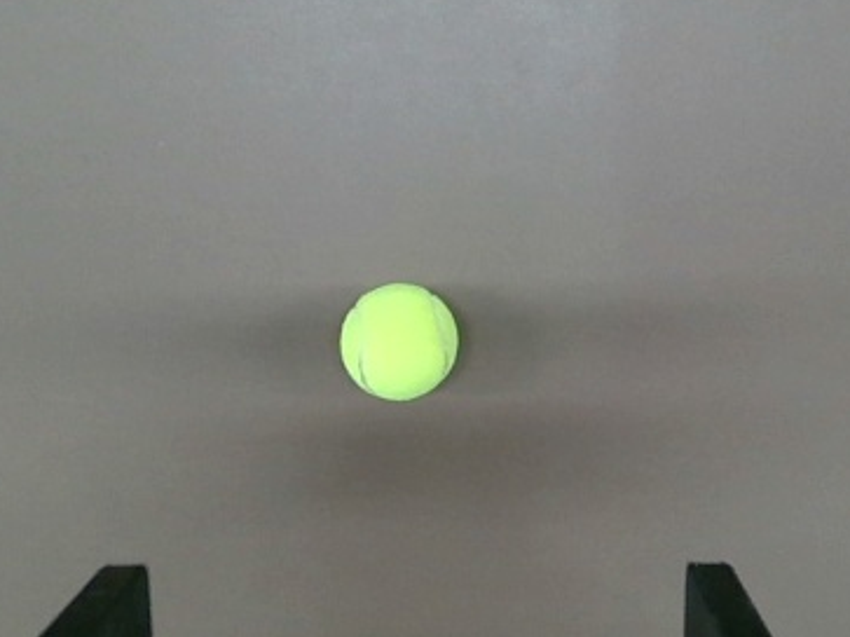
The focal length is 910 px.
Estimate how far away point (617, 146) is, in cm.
51.8
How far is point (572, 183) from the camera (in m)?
0.520
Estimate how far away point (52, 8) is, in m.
0.501
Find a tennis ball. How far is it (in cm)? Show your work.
Location: (401, 343)
Opposite edges: (338, 343), (460, 343)
Size in pixels = 460 - 338 = 122 px
Real size ~ 6.5 cm
Depth = focal length * real size / size in pixels = 910 * 6.5 / 122 = 48.5 cm
